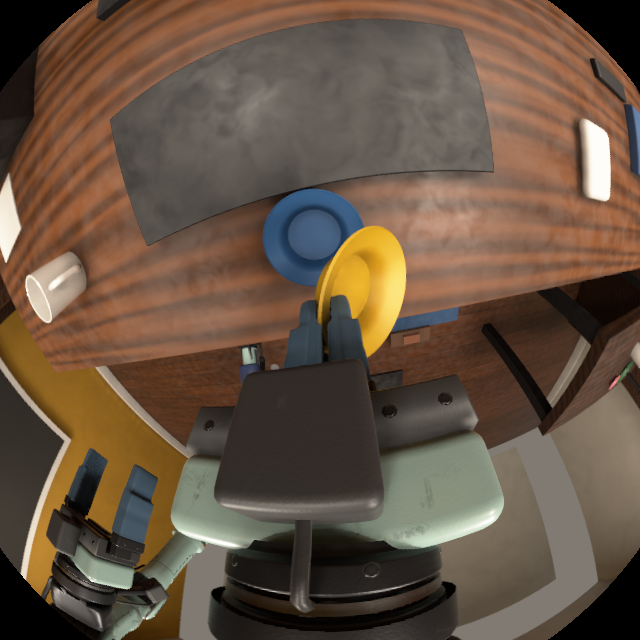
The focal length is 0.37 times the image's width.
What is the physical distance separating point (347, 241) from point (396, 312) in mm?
94

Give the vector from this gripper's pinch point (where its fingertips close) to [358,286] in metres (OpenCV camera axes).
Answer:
(0.025, -0.023, 0.025)

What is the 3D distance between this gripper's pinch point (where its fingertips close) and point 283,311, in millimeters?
146

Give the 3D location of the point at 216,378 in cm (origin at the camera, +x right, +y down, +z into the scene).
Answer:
(-73.8, 41.7, 154.6)

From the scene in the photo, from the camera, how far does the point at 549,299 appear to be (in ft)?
2.124

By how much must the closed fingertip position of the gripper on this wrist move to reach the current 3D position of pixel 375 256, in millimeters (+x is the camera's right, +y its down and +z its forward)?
(36, -44, 11)

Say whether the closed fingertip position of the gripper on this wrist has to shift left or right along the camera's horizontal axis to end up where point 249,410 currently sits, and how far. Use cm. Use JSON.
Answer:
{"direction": "left", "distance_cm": 2.1}

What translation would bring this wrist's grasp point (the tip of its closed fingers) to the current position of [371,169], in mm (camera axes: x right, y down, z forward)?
(42, -134, 24)

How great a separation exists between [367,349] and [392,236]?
0.089 m

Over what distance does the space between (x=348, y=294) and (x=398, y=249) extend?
0.174 feet

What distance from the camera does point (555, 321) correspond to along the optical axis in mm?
1258

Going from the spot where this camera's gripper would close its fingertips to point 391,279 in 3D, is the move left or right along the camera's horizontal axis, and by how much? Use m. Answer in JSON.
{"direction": "right", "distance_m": 0.053}

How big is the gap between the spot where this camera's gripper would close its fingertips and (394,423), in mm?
104

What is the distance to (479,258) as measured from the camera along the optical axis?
0.814 ft

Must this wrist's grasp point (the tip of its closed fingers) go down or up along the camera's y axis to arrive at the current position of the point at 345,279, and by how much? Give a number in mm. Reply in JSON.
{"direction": "up", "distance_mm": 26}

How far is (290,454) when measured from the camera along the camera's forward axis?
38 mm

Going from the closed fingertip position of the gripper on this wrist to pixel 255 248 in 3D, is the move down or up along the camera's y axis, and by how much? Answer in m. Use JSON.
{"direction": "up", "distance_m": 0.076}

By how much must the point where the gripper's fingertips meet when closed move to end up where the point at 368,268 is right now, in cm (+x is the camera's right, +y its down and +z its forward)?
(3.4, -3.8, 2.7)

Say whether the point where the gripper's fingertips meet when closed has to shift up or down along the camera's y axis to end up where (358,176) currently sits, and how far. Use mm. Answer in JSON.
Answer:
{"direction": "up", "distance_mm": 128}

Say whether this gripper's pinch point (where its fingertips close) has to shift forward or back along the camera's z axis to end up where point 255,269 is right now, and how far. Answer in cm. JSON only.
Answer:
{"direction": "forward", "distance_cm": 10.5}
